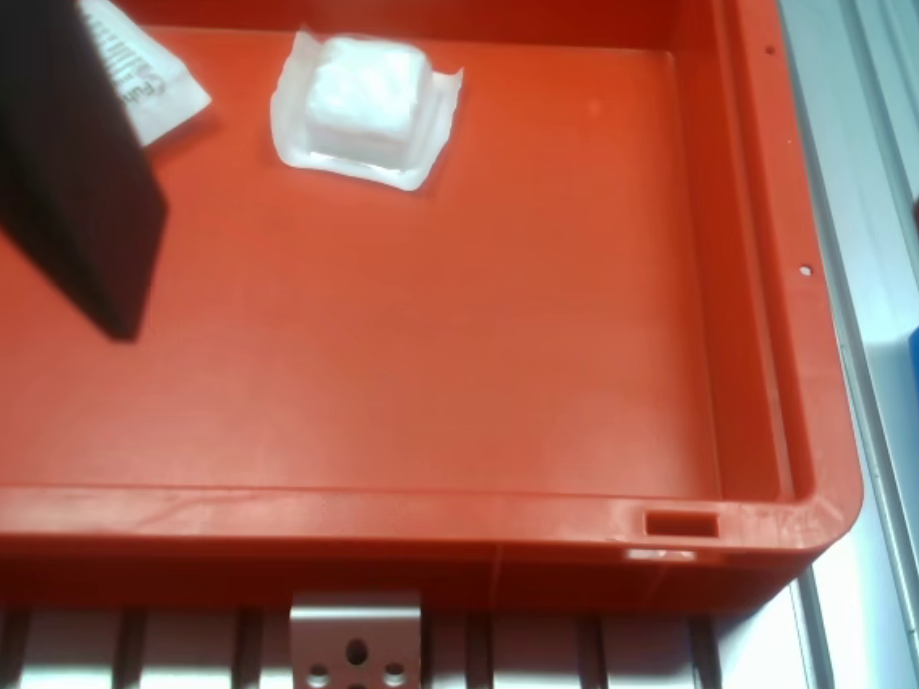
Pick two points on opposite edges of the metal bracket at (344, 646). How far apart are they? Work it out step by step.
Physical size: about 4.0 cm
Opposite edges: (292, 646), (419, 646)
Size in pixels = 419 - 292 = 127 px
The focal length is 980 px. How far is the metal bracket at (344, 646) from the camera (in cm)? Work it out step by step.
Depth = focal length * physical size / size in pixels = 980 * 4.0 / 127 = 30.9 cm
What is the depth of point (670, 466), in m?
0.384
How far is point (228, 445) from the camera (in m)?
0.374
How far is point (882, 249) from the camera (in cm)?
44.3
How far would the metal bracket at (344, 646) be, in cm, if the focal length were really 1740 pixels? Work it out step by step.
Depth = focal length * physical size / size in pixels = 1740 * 4.0 / 127 = 54.8 cm
